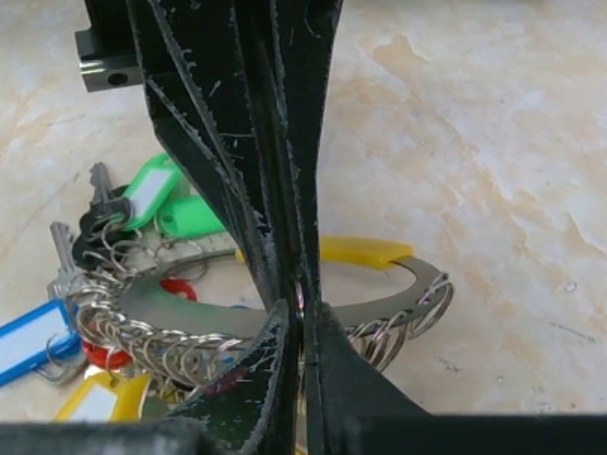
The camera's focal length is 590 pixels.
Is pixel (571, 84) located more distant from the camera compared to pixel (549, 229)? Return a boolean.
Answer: True
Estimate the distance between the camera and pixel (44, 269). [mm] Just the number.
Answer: 258
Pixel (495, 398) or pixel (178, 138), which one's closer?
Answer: pixel (178, 138)
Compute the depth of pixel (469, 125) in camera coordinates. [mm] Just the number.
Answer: 311
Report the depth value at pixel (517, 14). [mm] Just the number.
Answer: 370
